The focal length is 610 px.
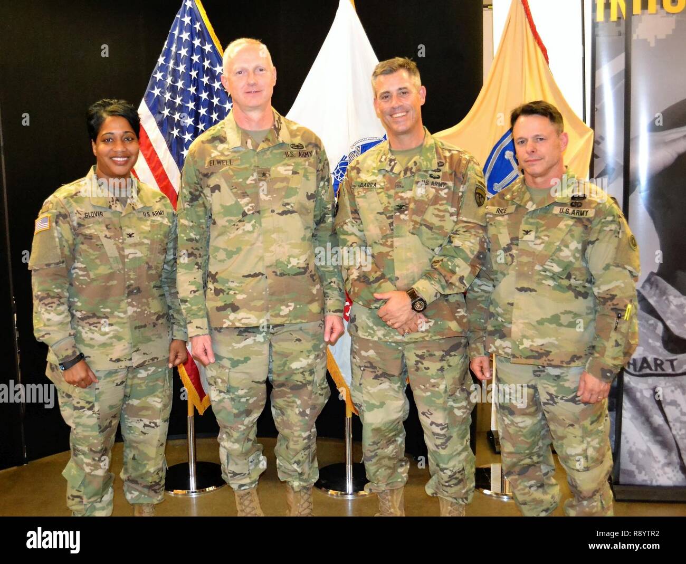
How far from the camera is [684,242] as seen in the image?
2.96 meters

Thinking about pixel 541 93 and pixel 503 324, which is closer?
pixel 503 324

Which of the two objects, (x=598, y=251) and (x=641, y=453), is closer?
(x=598, y=251)

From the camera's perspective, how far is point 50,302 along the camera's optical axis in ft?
7.55

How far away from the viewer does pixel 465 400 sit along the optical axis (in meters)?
2.44

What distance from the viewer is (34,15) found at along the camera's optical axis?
11.9 feet

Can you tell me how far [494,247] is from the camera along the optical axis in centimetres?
241

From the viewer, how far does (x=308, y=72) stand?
154 inches

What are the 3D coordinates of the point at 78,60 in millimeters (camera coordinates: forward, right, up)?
(3820, -1670, 1398)

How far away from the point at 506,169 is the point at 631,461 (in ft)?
5.52

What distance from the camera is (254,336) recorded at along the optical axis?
7.84ft

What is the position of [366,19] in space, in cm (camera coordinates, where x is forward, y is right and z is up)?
(376, 15, 163)

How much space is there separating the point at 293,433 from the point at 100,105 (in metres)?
1.53

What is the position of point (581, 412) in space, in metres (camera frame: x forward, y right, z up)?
(2.27, 0.89, -0.49)

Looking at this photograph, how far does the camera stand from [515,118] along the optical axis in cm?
237

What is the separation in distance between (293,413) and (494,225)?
1099 millimetres

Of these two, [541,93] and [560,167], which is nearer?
[560,167]

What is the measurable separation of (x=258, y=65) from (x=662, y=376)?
7.93 feet

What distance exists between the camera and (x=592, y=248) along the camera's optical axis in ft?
7.36

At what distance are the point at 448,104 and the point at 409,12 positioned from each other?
23.5 inches

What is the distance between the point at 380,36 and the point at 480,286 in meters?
2.01
